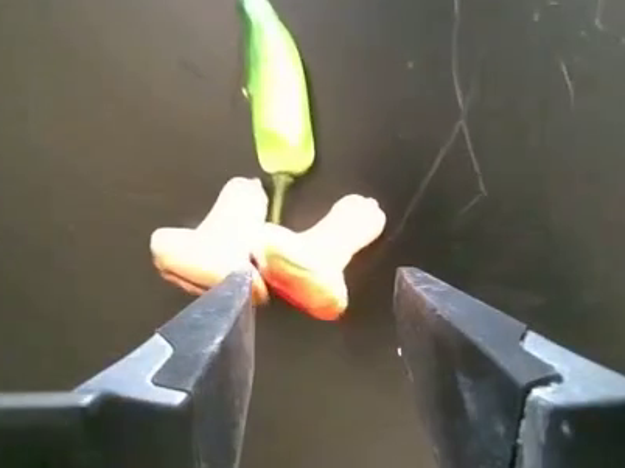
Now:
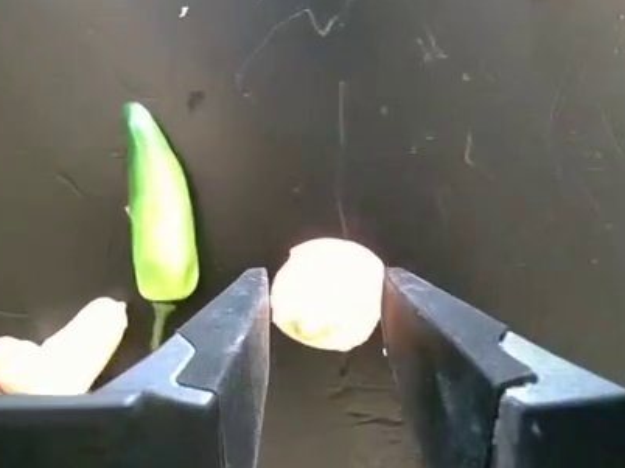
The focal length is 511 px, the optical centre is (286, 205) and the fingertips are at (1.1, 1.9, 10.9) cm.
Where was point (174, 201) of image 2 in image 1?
[290, 75]
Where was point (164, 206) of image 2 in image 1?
[280, 77]
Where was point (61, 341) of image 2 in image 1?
[212, 223]
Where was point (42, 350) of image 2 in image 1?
[198, 234]
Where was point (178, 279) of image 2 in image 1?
[297, 151]
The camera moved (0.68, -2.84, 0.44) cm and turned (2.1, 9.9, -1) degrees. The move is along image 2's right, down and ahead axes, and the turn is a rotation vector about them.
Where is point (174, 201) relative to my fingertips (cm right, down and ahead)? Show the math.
In image 1: (290, 75)
Lens distortion: small
Corrected for the turn = (290, 75) rotated by (-2.1, -9.9, 1) degrees = (203, 93)
Parallax in y = 93 - 201 = -108 px
Pixels from centre = 93 - 205 = -112 px
Depth = (focal length · move down - pixels from centre · move ahead) / parallax = (511 · (-2.84) - (-112) · 0.44) / (-108) = (-1451.24 - (-49.28)) / (-108) = -1401.96 / (-108) = 13.0 cm
Right of the camera = (x - centre x) · depth / focal length = (174 - 286) · 13.0 / 511 = -2.8 cm
Down from the camera = (y - centre y) · depth / focal length = (201 - 205) · 13.0 / 511 = -0.1 cm
From the fingertips = (right, down, depth) - fingertips = (-2.8, -0.1, 13.0) - (1.1, 1.9, 10.9) = (-3.9, -2.0, 2.1) cm
Between the fingers? no
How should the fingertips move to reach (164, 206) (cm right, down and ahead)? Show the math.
In image 1: (280, 77)
Lens distortion: small
Corrected for the turn = (280, 77) rotated by (-2.1, -9.9, 1) degrees = (193, 94)
Parallax in y = 94 - 206 = -112 px
Pixels from centre = 94 - 205 = -111 px
Depth = (focal length · move down - pixels from centre · move ahead) / parallax = (511 · (-2.84) - (-111) · 0.44) / (-112) = (-1451.24 - (-48.84)) / (-112) = -1402.4 / (-112) = 12.5 cm
Right of the camera = (x - centre x) · depth / focal length = (164 - 286) · 12.5 / 511 = -3.0 cm
Down from the camera = (y - centre y) · depth / focal length = (206 - 205) · 12.5 / 511 = 0.0 cm
From the fingertips = (right, down, depth) - fingertips = (-3.0, 0.0, 12.5) - (1.1, 1.9, 10.9) = (-4.1, -1.9, 1.6) cm
Between the fingers? no
